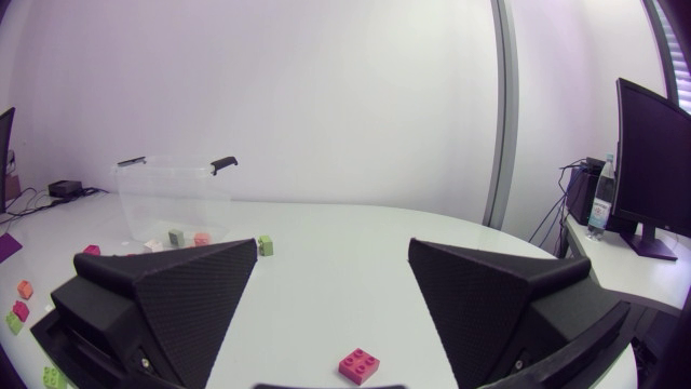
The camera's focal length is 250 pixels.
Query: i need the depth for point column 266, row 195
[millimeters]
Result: That's 804 mm.
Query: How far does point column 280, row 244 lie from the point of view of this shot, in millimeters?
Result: I'd say 507 mm.
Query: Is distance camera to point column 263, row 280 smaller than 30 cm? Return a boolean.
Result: false
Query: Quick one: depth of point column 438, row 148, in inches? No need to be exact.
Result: Roughly 32 in.
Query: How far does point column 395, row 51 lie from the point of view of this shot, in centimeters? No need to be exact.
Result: 73 cm or so.
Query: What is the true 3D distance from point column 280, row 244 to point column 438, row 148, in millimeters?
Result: 631 mm
